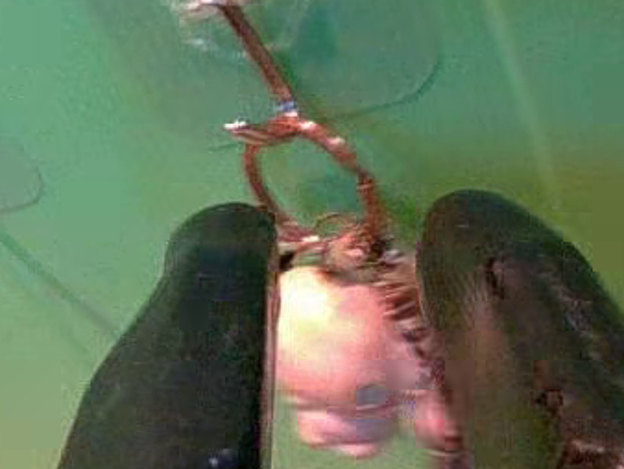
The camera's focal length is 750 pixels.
Question: Between the point at (244, 170) and the point at (595, 0), how far is it in mm?
Answer: Roughly 64 mm

Question: Would you say the point at (56, 183) or the point at (420, 370) is farther from the camera?
Answer: The point at (56, 183)

Question: Tell me how far into the scene the point at (613, 167) sits, measured from the camera. [mm]
Answer: Roughly 115 mm

Question: How far is the point at (248, 132) from me, looking through this camera in mm?
Answer: Roughly 126 mm

Question: Please tell me the depth of the point at (244, 170) as seen from the camera. [mm]
Answer: Roughly 132 mm

Question: Estimate the camera's range to the point at (364, 276). [mm]
Answer: Roughly 127 mm

